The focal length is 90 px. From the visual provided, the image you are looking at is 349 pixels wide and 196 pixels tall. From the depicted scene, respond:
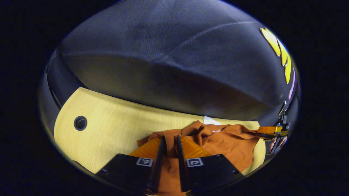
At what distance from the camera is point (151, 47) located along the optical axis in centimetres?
10.5

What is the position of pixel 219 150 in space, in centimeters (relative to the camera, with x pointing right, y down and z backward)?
(12.1, 15.6, -16.9)

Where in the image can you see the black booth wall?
[168, 55]

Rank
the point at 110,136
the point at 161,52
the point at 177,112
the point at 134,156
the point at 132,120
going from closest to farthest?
the point at 134,156 → the point at 161,52 → the point at 110,136 → the point at 132,120 → the point at 177,112

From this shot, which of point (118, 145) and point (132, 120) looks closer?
point (118, 145)

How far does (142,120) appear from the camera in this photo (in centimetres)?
20.9

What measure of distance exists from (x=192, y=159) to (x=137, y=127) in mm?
166

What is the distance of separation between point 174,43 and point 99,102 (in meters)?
0.267

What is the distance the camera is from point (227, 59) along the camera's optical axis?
4.56 inches

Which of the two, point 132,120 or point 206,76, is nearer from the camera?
point 206,76

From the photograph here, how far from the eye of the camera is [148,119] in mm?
217

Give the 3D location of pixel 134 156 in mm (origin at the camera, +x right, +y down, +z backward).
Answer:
(-40, 66, -64)

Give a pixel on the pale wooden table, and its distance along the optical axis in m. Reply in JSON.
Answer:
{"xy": [114, 128], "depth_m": 0.168}

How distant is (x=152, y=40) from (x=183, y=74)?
81 millimetres

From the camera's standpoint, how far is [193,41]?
0.324 ft

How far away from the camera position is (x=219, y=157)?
6.0 cm

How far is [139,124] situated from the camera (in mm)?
199

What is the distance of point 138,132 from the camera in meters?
0.183

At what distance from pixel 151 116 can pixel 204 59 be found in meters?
0.197

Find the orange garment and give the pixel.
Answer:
[226, 141]
